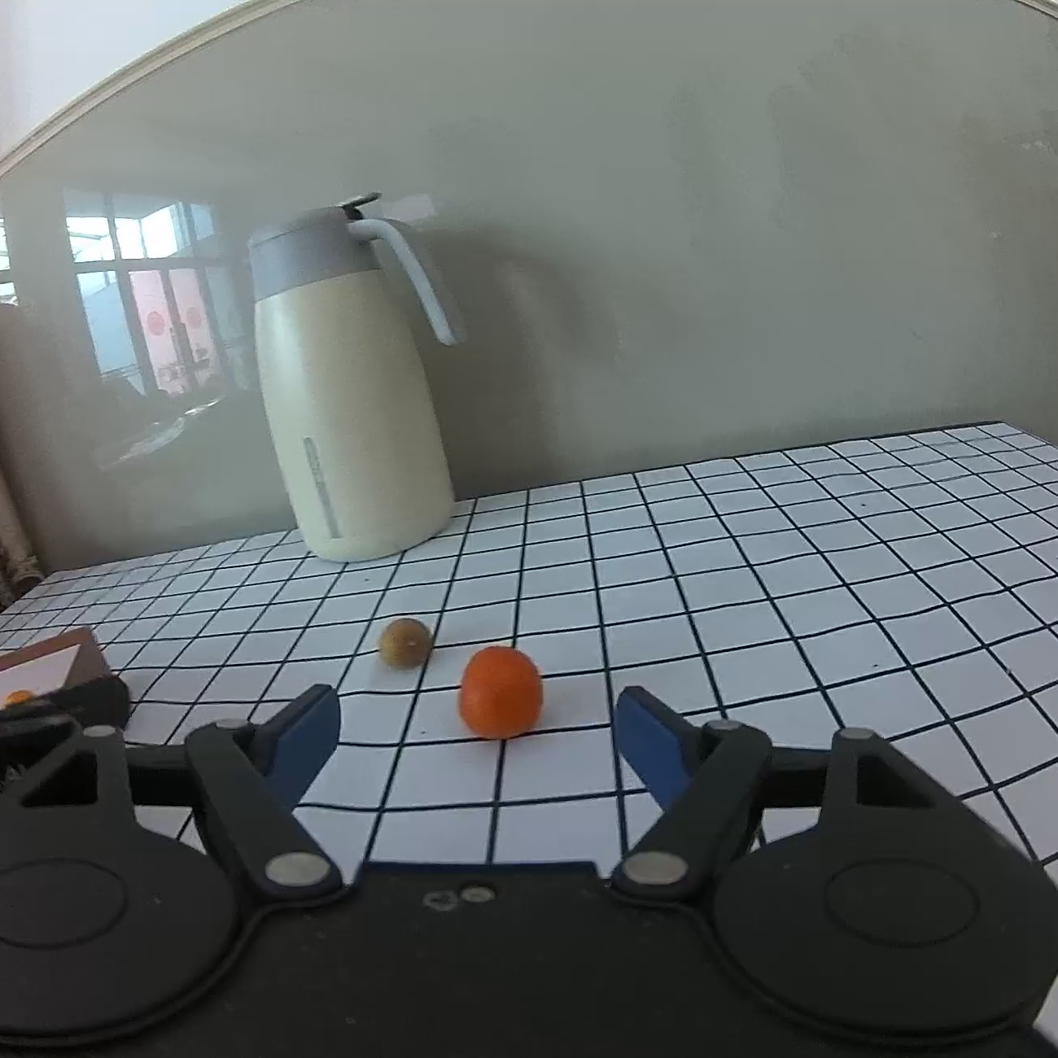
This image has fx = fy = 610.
Is the left half of the image free of the cream thermos jug?
Answer: No
If you number the objects in this photo along a horizontal line so that the cream thermos jug gets a smaller number than the orange fruit at <500, 699>, do you start counting from the left or right?
Answer: Left
For the orange fruit at <500, 699> and the cream thermos jug to be equally far from the camera by moving only the cream thermos jug, should the cream thermos jug go toward the camera or away from the camera?
Answer: Toward the camera
Counting pixel rows from the top of the image, which of the small brown fruit at <404, 640> or the cream thermos jug has the higher row index?
Answer: The small brown fruit
In a re-render with exponential distance fog, which would show weaker contrast, the orange fruit at <500, 699> or the cream thermos jug?
Answer: The cream thermos jug
